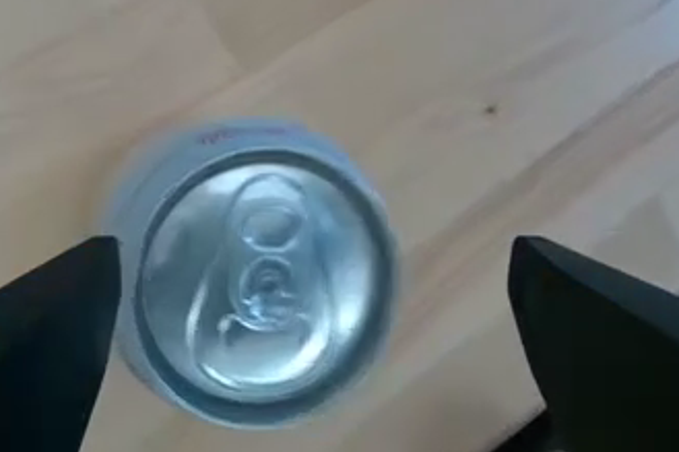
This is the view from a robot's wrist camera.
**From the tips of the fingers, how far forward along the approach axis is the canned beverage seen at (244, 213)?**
Roughly 0.019 m.

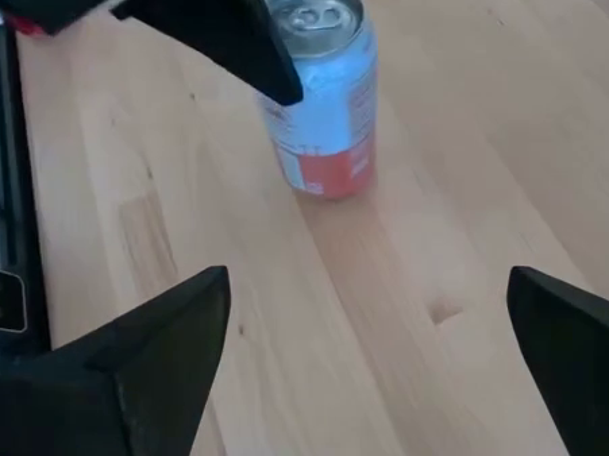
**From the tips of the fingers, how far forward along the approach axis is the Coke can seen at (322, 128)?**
Roughly 0.130 m.

